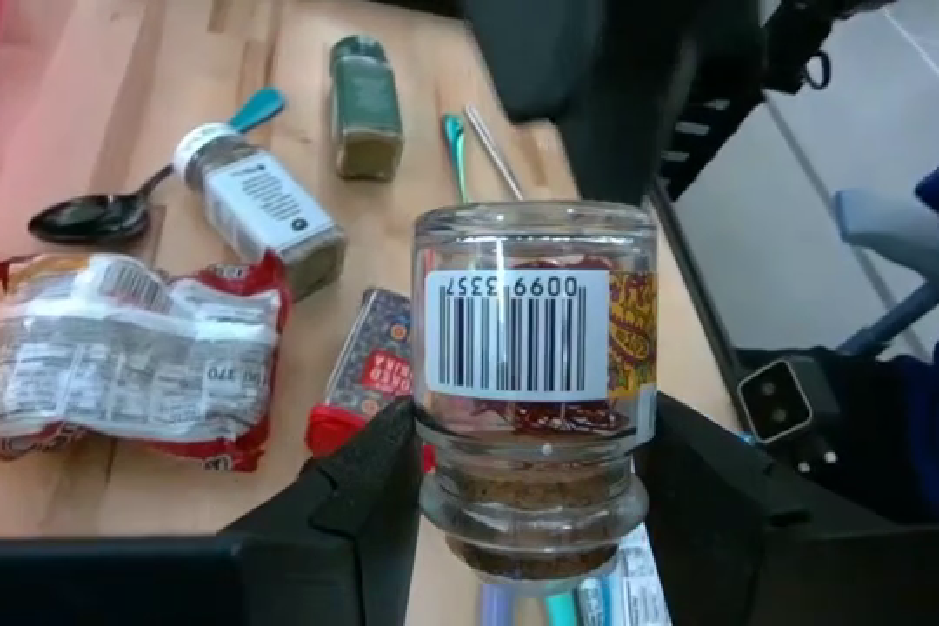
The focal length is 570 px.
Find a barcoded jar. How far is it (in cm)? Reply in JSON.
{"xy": [532, 270], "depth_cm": 7.7}
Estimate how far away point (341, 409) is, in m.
0.250
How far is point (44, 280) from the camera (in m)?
0.247
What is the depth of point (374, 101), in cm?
38.5
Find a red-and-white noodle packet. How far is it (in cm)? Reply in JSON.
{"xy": [127, 355], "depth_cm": 23.7}
